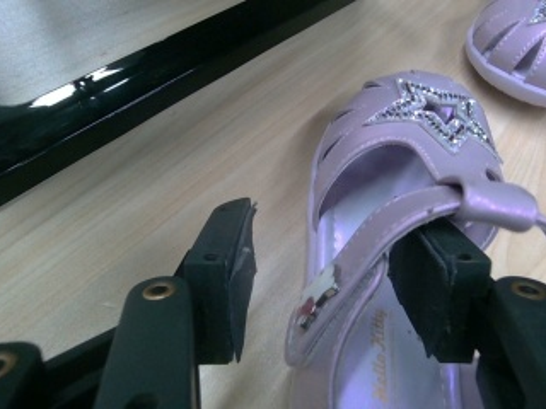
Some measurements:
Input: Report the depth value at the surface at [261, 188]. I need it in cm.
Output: 16.2 centimeters.
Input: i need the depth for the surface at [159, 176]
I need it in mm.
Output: 159 millimeters.
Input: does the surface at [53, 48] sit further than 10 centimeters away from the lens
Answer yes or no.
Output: Yes.
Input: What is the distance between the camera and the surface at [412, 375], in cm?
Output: 10.3 centimeters.
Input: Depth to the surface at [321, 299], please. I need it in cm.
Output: 8.4 centimeters.
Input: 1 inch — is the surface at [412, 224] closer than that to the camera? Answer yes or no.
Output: No.
